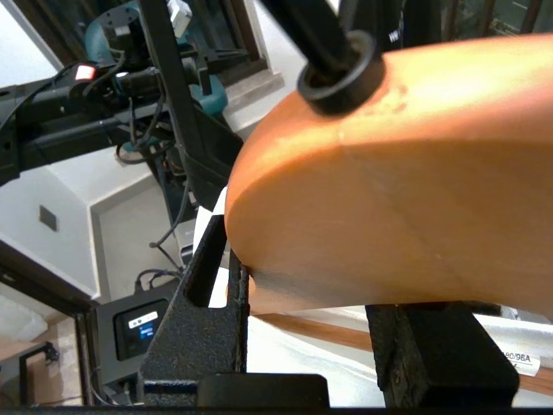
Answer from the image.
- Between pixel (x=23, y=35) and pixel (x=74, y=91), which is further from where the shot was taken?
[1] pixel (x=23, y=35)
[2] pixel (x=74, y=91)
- 1
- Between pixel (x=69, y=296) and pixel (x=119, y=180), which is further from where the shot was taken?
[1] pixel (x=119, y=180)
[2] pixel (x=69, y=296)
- 1
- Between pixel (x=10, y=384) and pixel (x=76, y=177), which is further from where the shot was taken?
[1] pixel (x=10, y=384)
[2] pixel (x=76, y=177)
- 2
